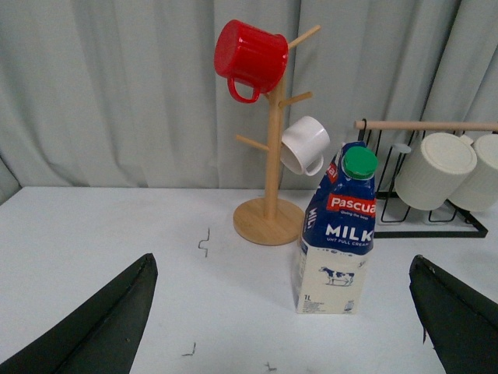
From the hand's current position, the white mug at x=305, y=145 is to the right.
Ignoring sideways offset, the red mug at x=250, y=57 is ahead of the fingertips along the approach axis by 0.307 m.
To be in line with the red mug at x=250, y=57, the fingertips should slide 0.006 m left.
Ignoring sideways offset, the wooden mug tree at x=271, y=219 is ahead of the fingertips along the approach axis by 0.357 m.
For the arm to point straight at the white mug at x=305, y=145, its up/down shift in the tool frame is 0.104 m down.
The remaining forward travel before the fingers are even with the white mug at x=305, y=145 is 0.363 m.
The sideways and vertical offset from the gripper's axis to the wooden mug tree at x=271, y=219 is 0.029 m right and 0.236 m down.
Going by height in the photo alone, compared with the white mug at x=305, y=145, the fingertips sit lower.
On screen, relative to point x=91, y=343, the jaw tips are higher.
